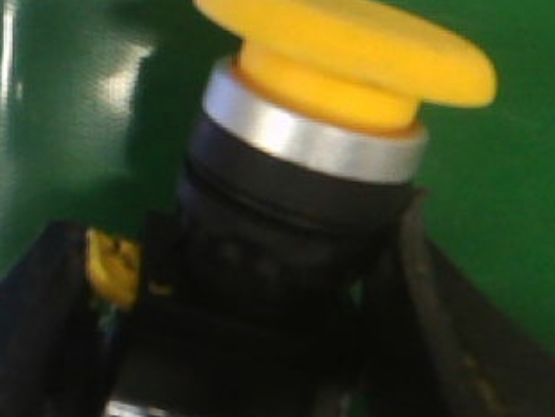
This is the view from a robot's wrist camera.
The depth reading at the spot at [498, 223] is 0.179m.
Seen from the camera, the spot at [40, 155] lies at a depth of 0.156m.
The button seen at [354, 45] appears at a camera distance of 0.106m.
